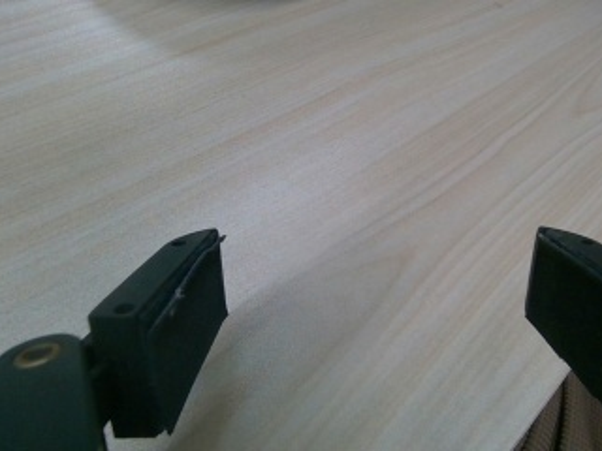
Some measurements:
What depth does the camera see the surface at column 258, row 243 at?
A: 0.14 m
B: 0.25 m
Answer:
A
What depth does the camera see the surface at column 32, row 205 at?
A: 0.08 m
B: 0.22 m
C: 0.14 m
D: 0.36 m
Answer:
C
What depth does the camera see the surface at column 87, row 121 at?
A: 0.15 m
B: 0.69 m
C: 1.48 m
D: 0.32 m
Answer:
A
